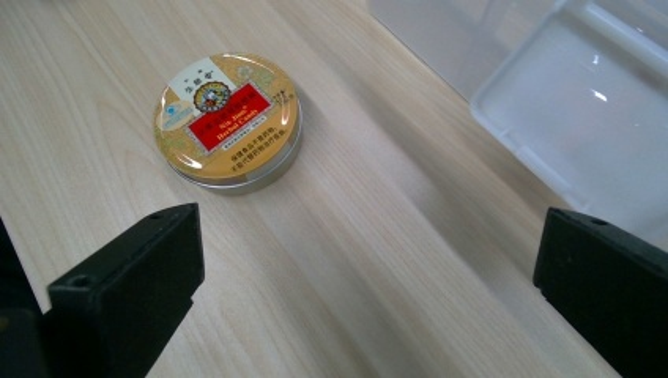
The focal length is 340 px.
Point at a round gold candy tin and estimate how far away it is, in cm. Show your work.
Position in the image: (229, 112)
Opposite edges: (155, 123), (300, 123)
Size in the image = 300 − 155 = 145 px
Physical size ≈ 6.9 cm
Depth = focal length × physical size / size in the image = 340 × 6.9 / 145 = 16.2 cm
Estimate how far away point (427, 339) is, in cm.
14.7
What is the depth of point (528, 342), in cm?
14.5
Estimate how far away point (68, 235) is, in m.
0.171
